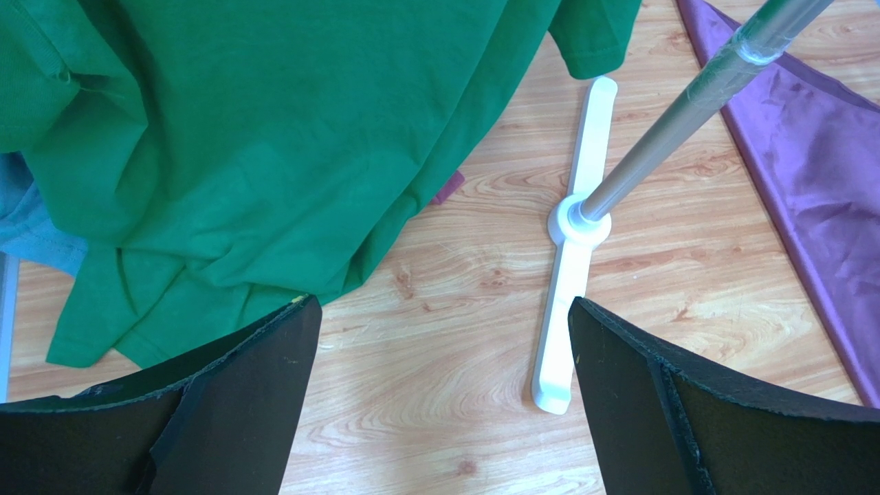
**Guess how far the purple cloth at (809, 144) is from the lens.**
It's 21.7 in away.

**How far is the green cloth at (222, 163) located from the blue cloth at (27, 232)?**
Just about 7.9 in.

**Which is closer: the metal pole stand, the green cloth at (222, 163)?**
Closer: the green cloth

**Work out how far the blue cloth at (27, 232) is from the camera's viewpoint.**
I'd estimate 14.7 in.

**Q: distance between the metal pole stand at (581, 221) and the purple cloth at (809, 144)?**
Around 14.3 in.

